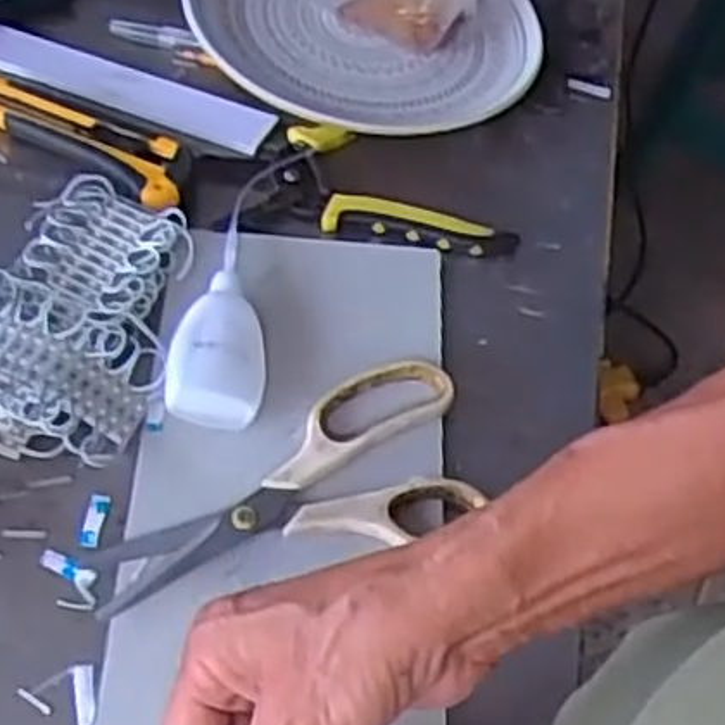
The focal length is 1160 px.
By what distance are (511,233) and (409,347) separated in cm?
10.0

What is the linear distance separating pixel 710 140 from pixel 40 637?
53.27 inches

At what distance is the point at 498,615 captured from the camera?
0.371m

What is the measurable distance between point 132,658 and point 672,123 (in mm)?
1312

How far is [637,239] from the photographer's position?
158.1 centimetres

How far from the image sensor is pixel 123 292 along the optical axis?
55.8 centimetres

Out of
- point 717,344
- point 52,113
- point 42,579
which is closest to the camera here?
point 42,579

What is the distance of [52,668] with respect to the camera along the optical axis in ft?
1.527

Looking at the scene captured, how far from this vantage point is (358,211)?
0.615 m

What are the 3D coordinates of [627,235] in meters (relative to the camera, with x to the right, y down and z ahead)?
(0.354, -0.170, 1.573)

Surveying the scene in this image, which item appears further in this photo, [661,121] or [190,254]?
[661,121]

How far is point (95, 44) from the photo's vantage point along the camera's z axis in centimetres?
68.2

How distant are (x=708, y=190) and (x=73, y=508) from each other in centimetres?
128.9

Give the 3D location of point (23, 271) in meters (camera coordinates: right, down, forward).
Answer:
(-0.164, -0.044, 0.556)

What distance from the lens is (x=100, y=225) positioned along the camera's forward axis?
577 mm

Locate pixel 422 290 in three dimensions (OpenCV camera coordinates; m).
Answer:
(0.030, -0.036, 0.593)

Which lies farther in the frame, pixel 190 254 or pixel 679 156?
pixel 679 156

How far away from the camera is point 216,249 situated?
22.97 inches

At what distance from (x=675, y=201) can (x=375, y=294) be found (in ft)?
3.640

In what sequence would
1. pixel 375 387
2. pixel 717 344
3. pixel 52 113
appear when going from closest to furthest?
pixel 375 387 < pixel 52 113 < pixel 717 344

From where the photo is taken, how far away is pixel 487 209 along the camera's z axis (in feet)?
2.052

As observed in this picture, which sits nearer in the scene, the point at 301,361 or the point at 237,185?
the point at 301,361

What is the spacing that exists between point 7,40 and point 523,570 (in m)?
0.464
